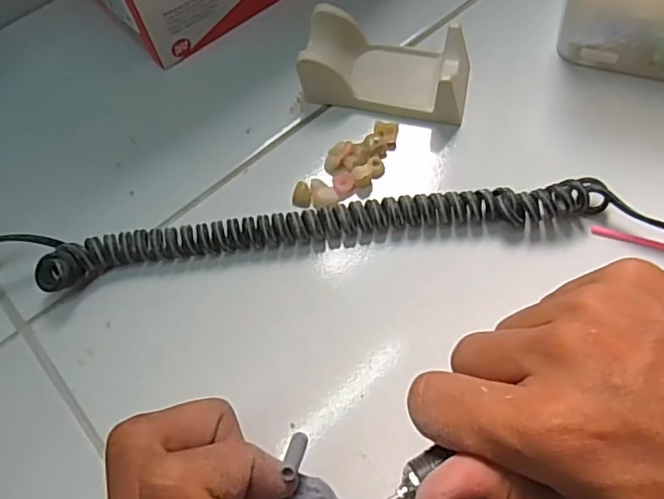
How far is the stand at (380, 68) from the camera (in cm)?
32.3
